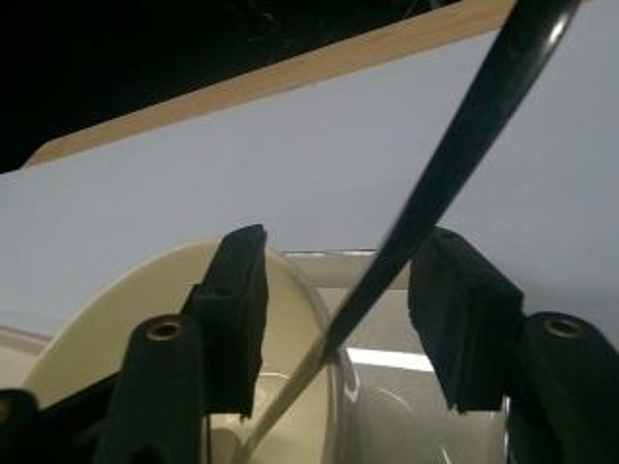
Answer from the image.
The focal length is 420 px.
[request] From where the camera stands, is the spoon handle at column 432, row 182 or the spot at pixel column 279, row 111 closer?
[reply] the spoon handle at column 432, row 182
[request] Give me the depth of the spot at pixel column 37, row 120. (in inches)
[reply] about 45.0 in
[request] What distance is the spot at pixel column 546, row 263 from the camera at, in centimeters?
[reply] about 15.5 cm
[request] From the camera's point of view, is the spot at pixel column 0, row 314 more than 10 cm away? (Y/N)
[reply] Y
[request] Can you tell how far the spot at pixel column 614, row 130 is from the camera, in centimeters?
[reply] about 17.7 cm
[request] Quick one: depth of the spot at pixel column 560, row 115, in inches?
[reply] about 7.7 in
